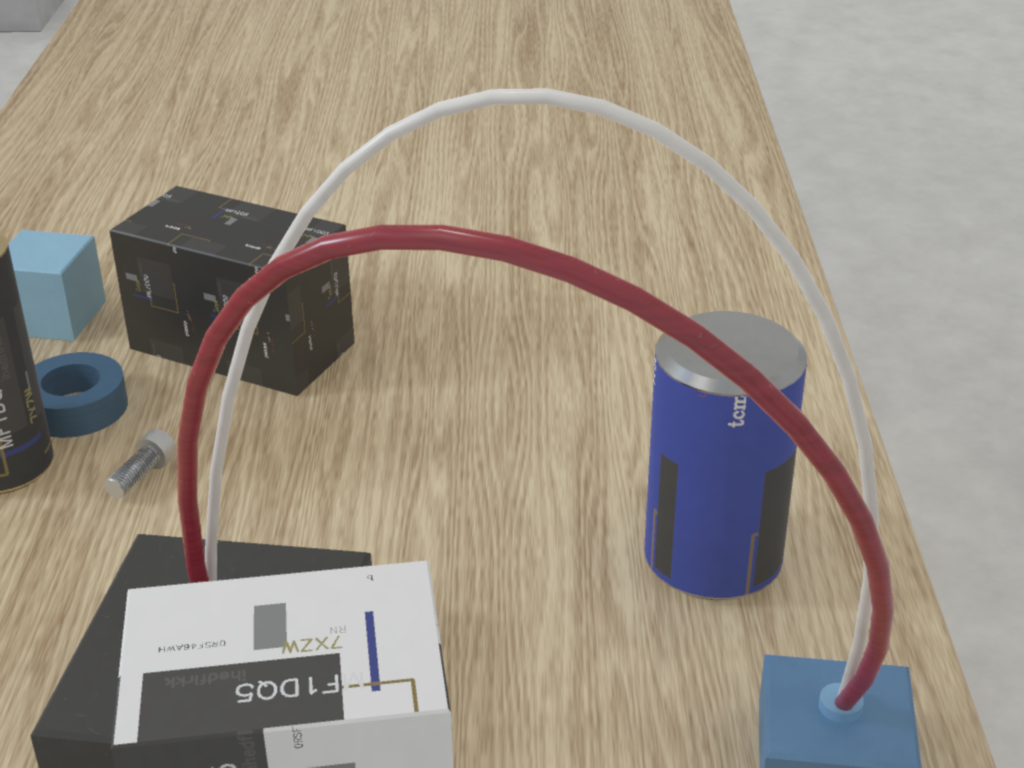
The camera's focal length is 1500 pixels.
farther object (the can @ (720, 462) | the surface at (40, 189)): surface at (40, 189)
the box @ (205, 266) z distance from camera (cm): 81.9
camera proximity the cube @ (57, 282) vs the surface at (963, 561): cube @ (57, 282)
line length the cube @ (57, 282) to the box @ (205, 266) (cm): 10.7
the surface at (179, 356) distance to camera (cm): 86.6
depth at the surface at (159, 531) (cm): 74.2
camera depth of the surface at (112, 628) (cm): 62.5
